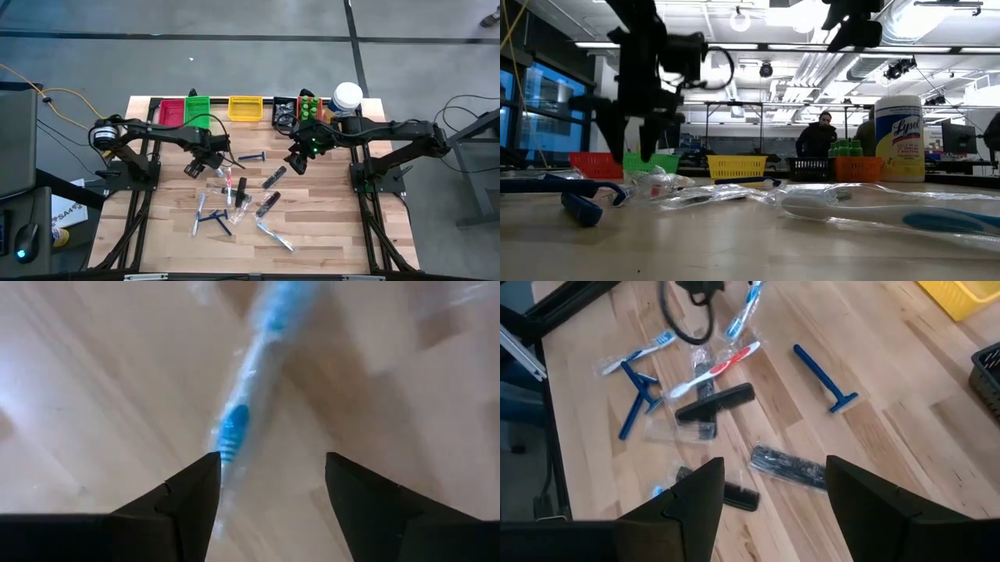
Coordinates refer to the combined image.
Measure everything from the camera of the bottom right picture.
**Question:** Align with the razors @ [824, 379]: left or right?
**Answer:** Right.

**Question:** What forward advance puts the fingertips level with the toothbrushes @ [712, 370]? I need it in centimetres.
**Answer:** About 29.7 centimetres.

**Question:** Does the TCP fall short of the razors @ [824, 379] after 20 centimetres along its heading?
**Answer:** Yes.

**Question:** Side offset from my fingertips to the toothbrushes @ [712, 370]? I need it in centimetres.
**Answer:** 7.5 centimetres left.

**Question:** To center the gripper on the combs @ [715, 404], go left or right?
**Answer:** Left.

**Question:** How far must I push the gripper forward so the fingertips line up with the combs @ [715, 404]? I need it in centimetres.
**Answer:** About 26.9 centimetres.

